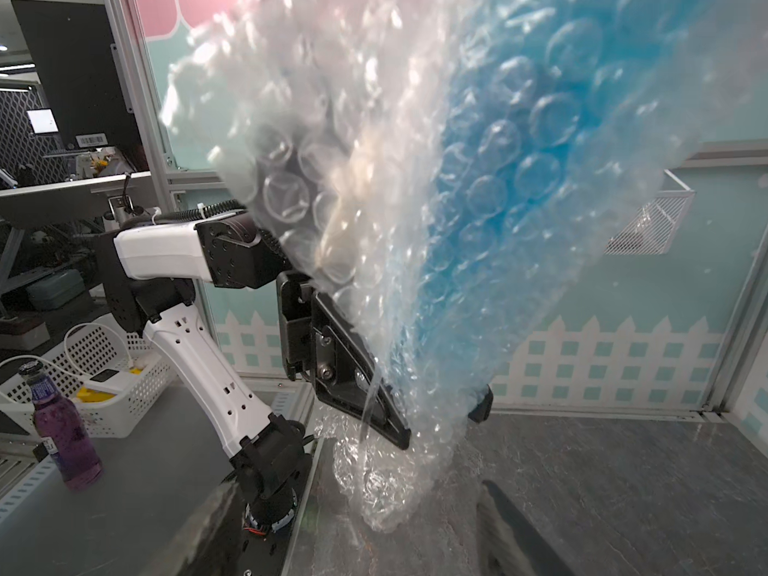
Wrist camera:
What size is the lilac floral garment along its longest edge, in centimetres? not in view
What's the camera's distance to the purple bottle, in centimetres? 58.0 cm
